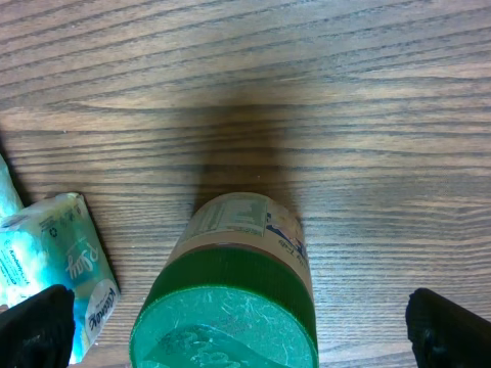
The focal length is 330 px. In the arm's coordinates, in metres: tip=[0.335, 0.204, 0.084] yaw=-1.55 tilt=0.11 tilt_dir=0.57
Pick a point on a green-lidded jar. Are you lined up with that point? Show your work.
Green-lidded jar: at (227, 315)
Where the gripper would land: (249, 287)
Gap right in the picture ≈ -0.007 m
Gap up in the picture ≈ -0.007 m
Picture right, in the arm's axes = (cos(yaw), sin(yaw)) = (cos(-1.55), sin(-1.55)) = (0.021, -1.000)
Picture up, in the arm's axes = (-sin(yaw), cos(yaw)) = (1.000, 0.021)
Move = gap right × picture right + gap up × picture up = -0.007 × (0.021, -1.000) + (-0.007) × (1.000, 0.021) = (-0.007, 0.007) m
New position = tip + move = (0.335, 0.204) + (-0.007, 0.007) = (0.328, 0.211) m
Distance to move = √((-0.007)² + 0.007²) = 0.010 m
Lined up (within 0.02 m)? 0.010 < 0.02, so yes
